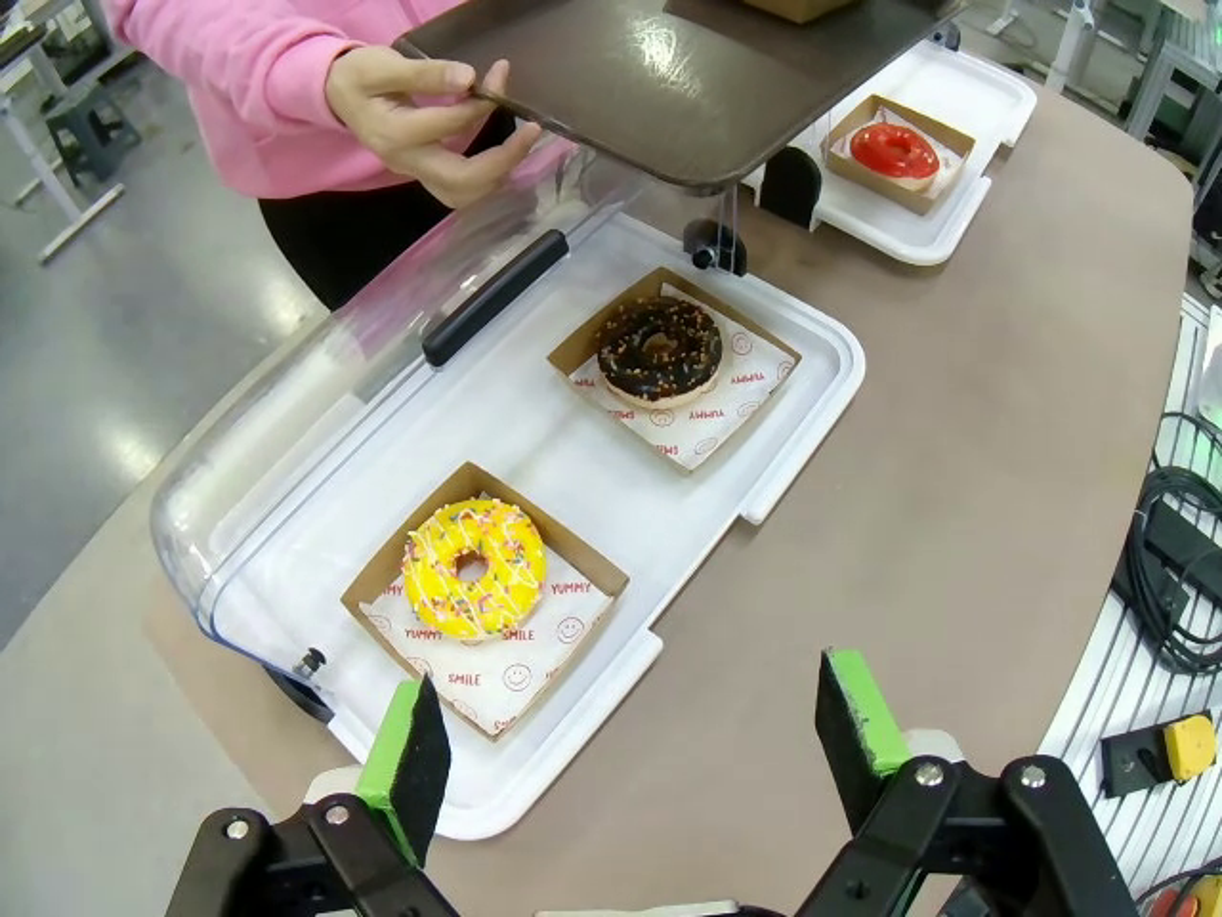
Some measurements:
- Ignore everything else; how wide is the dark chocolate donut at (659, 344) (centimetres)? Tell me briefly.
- I'd put it at 9.0cm.
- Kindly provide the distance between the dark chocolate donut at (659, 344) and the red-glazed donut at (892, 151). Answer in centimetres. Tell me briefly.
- Roughly 33.8cm.
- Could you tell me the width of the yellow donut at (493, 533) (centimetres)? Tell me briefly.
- roughly 9.0cm
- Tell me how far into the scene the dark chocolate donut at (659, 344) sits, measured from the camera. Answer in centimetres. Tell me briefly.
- It's 50.5cm away.
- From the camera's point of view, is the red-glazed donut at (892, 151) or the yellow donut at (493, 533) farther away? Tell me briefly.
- The red-glazed donut is further away.
